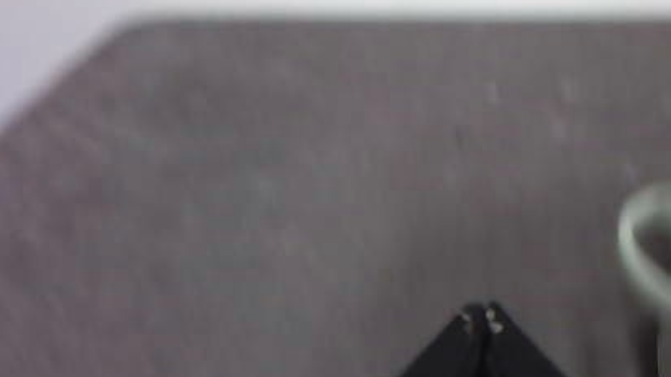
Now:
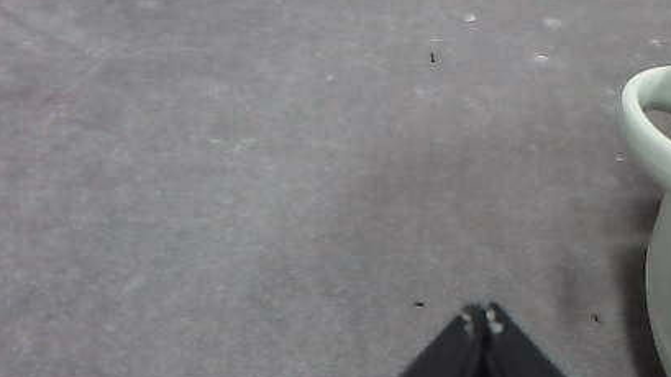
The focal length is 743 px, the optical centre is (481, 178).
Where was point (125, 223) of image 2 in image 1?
[190, 321]
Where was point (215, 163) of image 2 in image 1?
[266, 256]
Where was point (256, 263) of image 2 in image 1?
[307, 354]
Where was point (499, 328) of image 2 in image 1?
on the gripper
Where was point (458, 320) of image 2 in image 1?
on the gripper
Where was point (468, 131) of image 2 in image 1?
[493, 212]
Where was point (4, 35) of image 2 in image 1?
[71, 138]
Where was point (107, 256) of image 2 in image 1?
[177, 353]
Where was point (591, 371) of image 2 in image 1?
out of view
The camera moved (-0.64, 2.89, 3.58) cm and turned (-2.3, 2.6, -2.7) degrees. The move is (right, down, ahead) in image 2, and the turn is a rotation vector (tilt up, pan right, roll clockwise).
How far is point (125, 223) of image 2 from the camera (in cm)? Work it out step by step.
In image 1: (190, 321)
Lens distortion: small
Without the rotation = (190, 321) rotated by (2.3, -2.6, 2.7) degrees = (147, 278)
Shift in y = 278 - 223 = 55 px
Pixels from centre = 278 - 178 = 100 px
Depth = (focal length * move down - pixels from centre * move ahead) / shift = (743 * 2.89 - 100 * 3.58) / 55 = (2147.27 - 358) / 55 = 1789.27 / 55 = 32.5 cm
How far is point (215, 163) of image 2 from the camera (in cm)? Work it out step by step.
In image 1: (266, 256)
Lens distortion: small
Without the rotation = (266, 256) rotated by (2.3, -2.6, 2.7) degrees = (227, 216)
Shift in y = 216 - 163 = 53 px
Pixels from centre = 216 - 178 = 38 px
Depth = (focal length * move down - pixels from centre * move ahead) / shift = (743 * 2.89 - 38 * 3.58) / 53 = (2147.27 - 136.04) / 53 = 2011.23 / 53 = 37.9 cm
